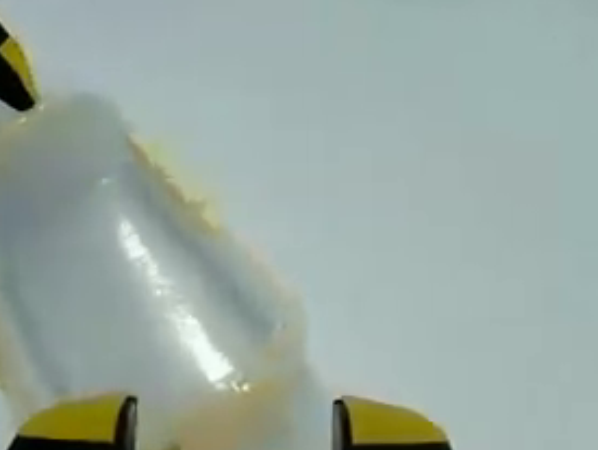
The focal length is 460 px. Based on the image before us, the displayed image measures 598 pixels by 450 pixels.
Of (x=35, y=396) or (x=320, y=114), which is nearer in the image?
(x=35, y=396)

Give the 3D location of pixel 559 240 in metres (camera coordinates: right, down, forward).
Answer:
(0.160, 0.013, 0.248)

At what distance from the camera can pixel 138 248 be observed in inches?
9.68

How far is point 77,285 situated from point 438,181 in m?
0.22

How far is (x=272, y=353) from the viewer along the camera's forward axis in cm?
21.9

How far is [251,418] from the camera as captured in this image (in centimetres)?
20.3

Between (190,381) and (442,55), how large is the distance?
0.29 m

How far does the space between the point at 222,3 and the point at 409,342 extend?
0.31 m

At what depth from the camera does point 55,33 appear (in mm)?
348

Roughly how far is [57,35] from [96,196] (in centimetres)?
19.7

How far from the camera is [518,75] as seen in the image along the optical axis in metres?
0.32

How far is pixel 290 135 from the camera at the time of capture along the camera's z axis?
0.28 m

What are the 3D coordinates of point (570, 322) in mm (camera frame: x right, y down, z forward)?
(155, 58, 223)

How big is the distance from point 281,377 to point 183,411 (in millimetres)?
50

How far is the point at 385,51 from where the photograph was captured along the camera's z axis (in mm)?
327

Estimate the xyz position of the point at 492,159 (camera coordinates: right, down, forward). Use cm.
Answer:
(12.6, -3.9, 27.7)

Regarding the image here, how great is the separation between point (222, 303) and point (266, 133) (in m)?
0.11

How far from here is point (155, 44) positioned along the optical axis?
1.092 ft

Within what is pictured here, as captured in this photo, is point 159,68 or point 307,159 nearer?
point 307,159

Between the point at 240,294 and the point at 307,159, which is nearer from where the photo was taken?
the point at 240,294

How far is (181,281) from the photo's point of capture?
9.33 inches

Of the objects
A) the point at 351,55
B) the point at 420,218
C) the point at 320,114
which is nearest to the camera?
the point at 420,218

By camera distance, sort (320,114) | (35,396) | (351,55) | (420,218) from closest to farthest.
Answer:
1. (35,396)
2. (420,218)
3. (320,114)
4. (351,55)
